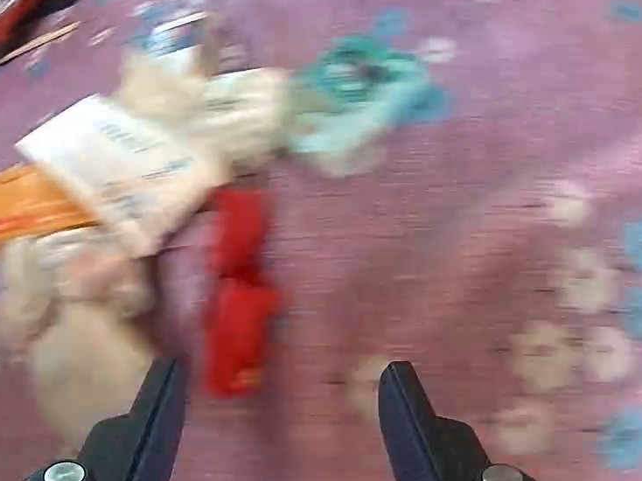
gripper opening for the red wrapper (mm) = 29
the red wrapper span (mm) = 87
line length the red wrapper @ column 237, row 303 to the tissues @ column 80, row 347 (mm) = 68
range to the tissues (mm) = 204
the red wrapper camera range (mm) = 205
